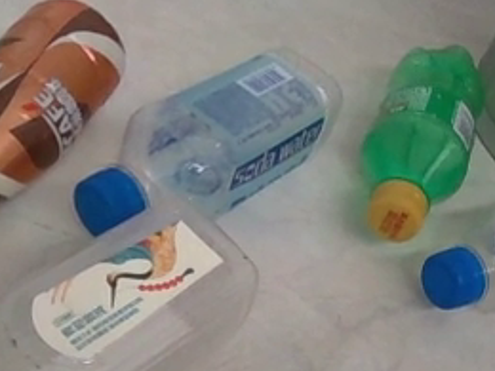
**Question:** Assuming grippers parked at each side edge of the image and the closer one picks things up, will the right gripper pick up the green bottle at (421, 136)?
**Answer:** Yes

**Question:** Would the green bottle at (421, 136) have to move rightward in the picture to reach its centre?
**Answer:** No

